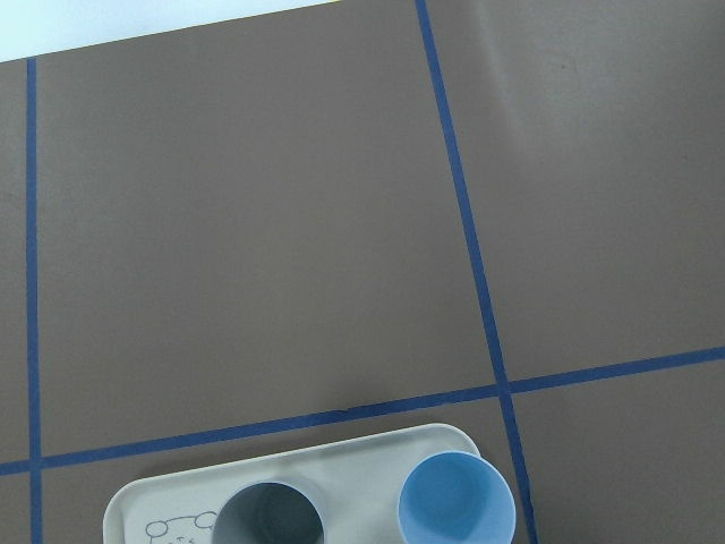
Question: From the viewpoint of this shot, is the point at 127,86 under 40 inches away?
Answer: yep

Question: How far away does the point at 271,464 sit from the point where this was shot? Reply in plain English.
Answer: In camera coordinates, the point at 271,464 has a depth of 17.0 inches.

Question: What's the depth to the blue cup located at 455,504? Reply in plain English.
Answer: The estimated depth of the blue cup located at 455,504 from the camera is 16.3 inches.

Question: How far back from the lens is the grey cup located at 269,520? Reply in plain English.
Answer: In camera coordinates, the grey cup located at 269,520 has a depth of 16.6 inches.

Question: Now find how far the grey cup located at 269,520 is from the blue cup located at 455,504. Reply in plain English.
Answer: A string stretched from the blue cup located at 455,504 to the grey cup located at 269,520 would measure 5.9 inches.

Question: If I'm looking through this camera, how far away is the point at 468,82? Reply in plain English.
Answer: In camera coordinates, the point at 468,82 has a depth of 19.8 inches.

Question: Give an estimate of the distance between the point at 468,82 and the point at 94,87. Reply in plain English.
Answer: Going straight from the point at 468,82 to the point at 94,87 covers 14.6 inches.

